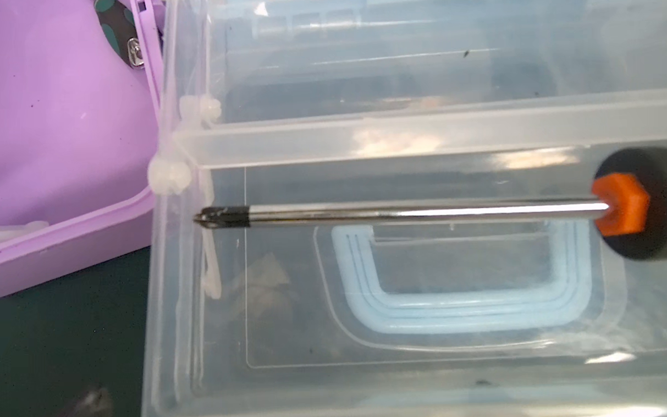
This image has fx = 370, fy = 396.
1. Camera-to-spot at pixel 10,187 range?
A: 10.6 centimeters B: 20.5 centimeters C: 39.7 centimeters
B: 20.5 centimeters
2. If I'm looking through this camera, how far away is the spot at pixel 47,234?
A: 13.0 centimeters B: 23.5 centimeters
A: 13.0 centimeters
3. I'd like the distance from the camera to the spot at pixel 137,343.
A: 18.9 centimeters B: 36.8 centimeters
A: 18.9 centimeters
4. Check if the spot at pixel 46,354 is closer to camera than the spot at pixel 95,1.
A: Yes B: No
A: Yes
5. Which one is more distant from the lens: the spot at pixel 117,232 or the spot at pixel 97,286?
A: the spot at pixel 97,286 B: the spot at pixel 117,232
A: the spot at pixel 97,286
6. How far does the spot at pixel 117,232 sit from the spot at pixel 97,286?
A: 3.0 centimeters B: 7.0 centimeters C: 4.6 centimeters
B: 7.0 centimeters
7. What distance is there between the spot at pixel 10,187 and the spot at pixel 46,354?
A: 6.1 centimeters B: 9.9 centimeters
B: 9.9 centimeters
